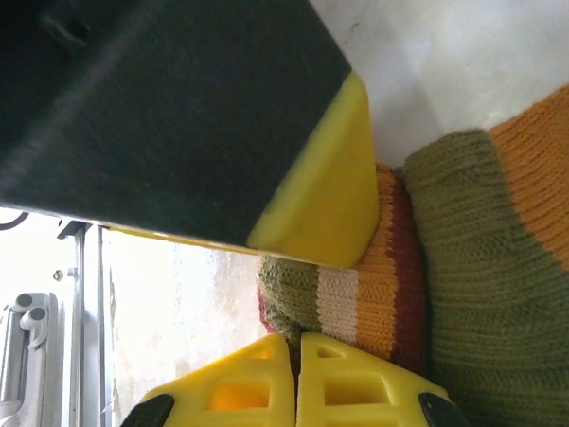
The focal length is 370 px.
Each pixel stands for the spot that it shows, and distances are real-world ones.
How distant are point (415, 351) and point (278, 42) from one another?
71 mm

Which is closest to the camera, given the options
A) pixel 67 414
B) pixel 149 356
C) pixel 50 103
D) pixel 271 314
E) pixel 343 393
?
pixel 50 103

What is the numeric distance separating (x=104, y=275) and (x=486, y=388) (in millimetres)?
227

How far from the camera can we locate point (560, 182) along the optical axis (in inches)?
2.95

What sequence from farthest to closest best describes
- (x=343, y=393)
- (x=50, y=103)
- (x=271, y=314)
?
(x=271, y=314)
(x=343, y=393)
(x=50, y=103)

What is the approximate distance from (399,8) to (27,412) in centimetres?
30.2

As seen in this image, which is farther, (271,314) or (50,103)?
(271,314)

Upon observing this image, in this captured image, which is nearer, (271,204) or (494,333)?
(271,204)

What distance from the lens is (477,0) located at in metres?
0.104

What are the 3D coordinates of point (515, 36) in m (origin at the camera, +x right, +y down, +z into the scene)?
(0.060, -0.046, 0.095)

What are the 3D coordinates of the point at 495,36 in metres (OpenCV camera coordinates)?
(0.057, -0.048, 0.099)

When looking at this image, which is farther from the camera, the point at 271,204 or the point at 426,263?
the point at 426,263

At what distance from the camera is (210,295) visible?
0.525 ft

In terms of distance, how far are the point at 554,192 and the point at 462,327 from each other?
34mm

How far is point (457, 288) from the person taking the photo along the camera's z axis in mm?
82

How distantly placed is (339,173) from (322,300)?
0.039 metres

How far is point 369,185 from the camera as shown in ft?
0.231

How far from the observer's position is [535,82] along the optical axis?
0.090 m

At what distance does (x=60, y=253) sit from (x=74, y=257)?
0.030m

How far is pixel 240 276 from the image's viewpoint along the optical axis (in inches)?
5.89

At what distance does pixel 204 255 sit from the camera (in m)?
0.169

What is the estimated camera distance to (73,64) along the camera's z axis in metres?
0.044

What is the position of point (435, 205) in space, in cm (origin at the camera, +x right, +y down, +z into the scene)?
(3.5, -0.2, 8.7)
